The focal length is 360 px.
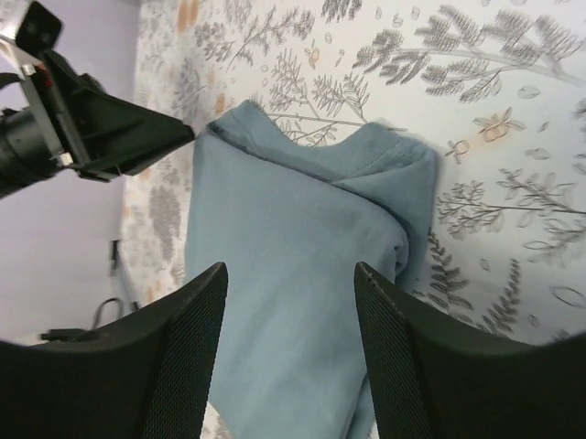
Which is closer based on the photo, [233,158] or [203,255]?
[233,158]

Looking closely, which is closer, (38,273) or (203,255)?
(203,255)

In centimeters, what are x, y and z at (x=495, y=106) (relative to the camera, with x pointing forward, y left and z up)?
(14.1, -8.0, 4.6)

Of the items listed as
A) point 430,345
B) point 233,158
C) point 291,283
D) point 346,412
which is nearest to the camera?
point 430,345

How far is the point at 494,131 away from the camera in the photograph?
0.462 ft

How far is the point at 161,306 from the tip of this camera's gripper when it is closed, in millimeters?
64

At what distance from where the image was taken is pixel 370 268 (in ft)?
0.44

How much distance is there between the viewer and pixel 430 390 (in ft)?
0.22

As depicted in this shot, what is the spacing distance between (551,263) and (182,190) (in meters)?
0.39

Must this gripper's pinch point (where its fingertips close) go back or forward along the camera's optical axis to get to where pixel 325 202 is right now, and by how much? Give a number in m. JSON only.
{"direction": "forward", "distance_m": 0.041}

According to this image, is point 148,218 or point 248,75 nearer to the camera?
point 248,75

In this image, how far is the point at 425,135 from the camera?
166 mm

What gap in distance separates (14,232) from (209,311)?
77.3 centimetres

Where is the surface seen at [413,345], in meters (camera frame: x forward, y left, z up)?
(0.076, -0.025, -0.026)

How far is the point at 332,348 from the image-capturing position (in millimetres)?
185

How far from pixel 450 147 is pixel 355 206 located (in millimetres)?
49

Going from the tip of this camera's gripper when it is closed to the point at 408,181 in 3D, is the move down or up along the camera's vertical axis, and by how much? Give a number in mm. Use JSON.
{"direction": "up", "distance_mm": 38}

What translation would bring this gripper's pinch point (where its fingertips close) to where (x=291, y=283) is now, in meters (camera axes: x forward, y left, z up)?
(0.062, 0.000, -0.016)

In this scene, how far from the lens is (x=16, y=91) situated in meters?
0.60

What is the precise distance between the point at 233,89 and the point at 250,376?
24.2 cm

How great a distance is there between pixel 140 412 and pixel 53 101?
0.995 feet

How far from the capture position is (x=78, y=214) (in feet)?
2.42

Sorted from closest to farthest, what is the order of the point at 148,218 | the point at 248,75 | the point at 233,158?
the point at 233,158 → the point at 248,75 → the point at 148,218

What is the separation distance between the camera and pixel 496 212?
0.462ft

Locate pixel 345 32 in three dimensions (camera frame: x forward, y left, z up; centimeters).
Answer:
(20.8, -3.0, 11.2)

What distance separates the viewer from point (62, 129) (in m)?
0.28

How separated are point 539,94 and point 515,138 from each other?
0.02 meters
